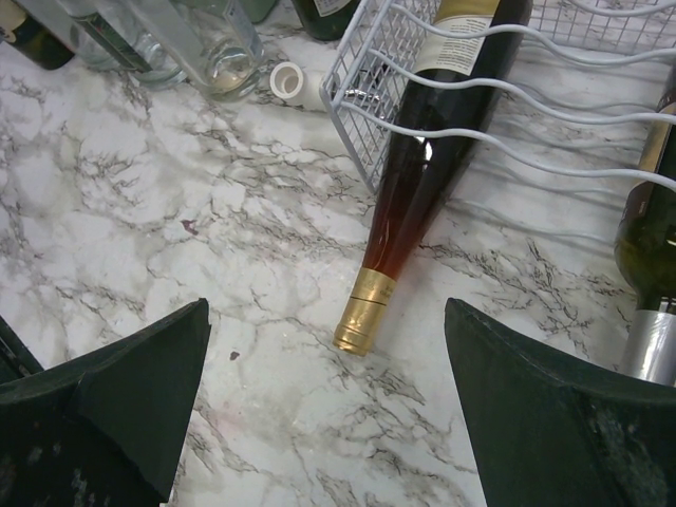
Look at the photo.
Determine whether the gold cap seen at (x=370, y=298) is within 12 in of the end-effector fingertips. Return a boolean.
True
